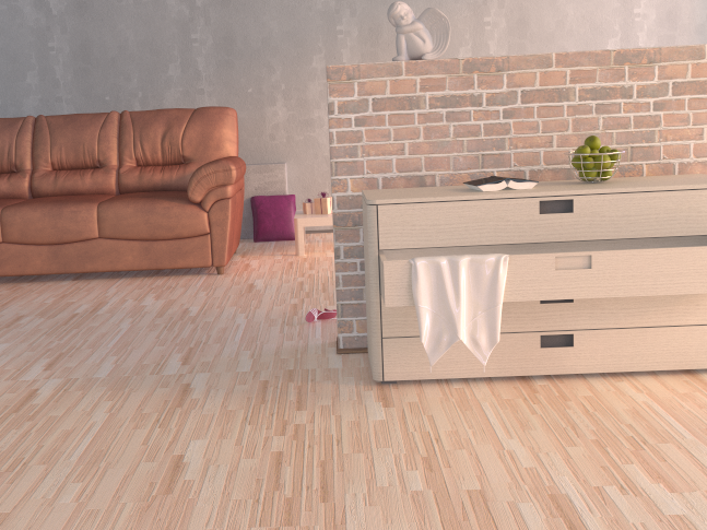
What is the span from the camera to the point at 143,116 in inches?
242

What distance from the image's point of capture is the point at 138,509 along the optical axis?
2.23 meters

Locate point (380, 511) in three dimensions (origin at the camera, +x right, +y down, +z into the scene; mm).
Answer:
(61, 558, 2193)

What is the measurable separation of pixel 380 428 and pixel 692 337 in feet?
3.64

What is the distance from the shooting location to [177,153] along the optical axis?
19.9 ft

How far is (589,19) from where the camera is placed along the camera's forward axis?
7.05 m

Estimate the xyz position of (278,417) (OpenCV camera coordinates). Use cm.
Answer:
(-23, 46, 289)

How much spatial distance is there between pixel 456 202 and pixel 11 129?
13.0 ft

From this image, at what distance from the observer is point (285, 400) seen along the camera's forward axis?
120 inches

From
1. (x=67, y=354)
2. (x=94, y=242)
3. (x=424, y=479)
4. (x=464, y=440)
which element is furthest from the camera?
(x=94, y=242)

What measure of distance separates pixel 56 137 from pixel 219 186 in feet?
4.42

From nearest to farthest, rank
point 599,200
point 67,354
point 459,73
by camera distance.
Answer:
point 599,200 < point 459,73 < point 67,354

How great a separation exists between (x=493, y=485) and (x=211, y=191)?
3.42 m

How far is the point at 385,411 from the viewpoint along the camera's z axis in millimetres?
2921

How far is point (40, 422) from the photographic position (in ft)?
9.55

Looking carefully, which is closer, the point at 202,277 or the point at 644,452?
the point at 644,452

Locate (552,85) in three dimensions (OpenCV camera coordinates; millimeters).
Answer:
(699, -632, 3494)

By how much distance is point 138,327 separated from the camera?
4210mm

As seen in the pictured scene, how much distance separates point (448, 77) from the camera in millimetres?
3478

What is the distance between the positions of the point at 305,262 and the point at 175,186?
37.9 inches

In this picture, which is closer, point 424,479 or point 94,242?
point 424,479

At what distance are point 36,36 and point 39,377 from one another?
13.9 feet
